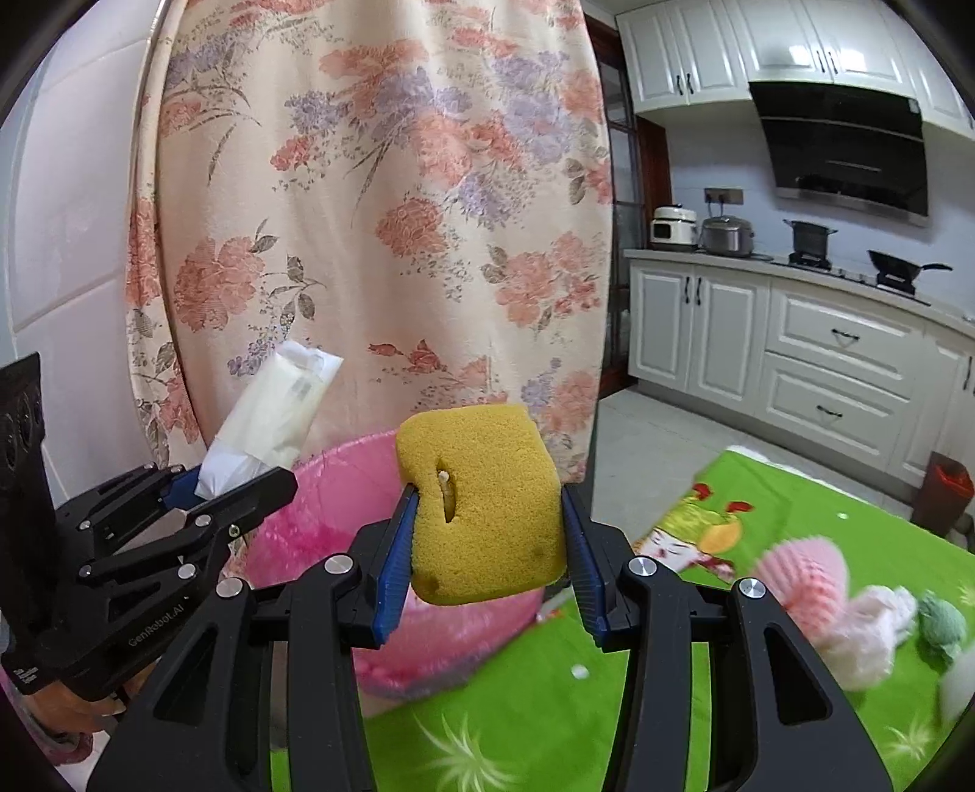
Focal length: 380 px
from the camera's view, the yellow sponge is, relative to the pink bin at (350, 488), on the right.
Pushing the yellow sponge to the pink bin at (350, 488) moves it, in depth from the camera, farther
